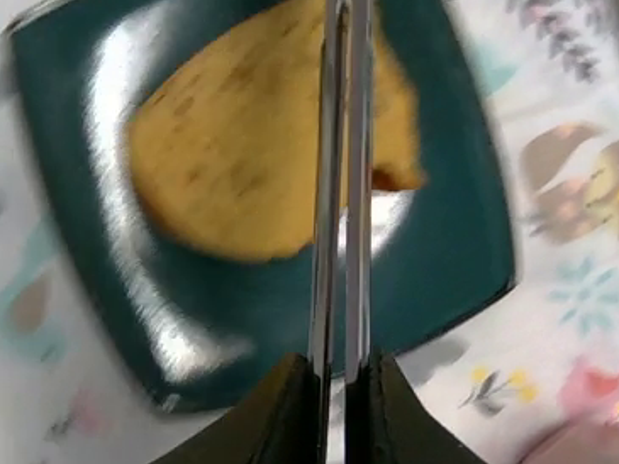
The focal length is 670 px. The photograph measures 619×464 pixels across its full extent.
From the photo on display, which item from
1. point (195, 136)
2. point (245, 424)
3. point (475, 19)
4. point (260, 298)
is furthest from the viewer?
point (475, 19)

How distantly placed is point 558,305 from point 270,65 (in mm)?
174

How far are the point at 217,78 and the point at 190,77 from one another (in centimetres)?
1.0

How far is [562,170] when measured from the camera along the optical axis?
1.020ft

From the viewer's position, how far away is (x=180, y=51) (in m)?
0.280

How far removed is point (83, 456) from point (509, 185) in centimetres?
23.0

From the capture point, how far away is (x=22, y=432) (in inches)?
11.54

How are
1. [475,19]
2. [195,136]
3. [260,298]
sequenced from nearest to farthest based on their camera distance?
1. [195,136]
2. [260,298]
3. [475,19]

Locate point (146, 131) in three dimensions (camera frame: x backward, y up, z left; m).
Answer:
(-0.265, 0.038, 0.062)

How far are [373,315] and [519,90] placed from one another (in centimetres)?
12.6

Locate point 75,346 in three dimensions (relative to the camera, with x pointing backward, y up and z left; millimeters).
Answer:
(-295, -50, 102)

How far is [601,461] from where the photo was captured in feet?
0.832

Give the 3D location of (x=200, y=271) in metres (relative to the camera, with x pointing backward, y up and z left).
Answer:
(-0.282, -0.017, 0.045)

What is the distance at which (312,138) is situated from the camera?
26.7 centimetres

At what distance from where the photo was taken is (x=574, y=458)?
27.2cm

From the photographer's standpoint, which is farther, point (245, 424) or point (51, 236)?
point (51, 236)

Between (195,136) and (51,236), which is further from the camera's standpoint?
(51,236)

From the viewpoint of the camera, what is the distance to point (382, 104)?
27.1 cm

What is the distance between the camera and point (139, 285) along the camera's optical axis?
0.917ft

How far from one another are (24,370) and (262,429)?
0.755 ft

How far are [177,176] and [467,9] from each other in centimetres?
15.2

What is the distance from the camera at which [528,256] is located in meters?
0.310

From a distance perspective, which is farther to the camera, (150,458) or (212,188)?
(150,458)
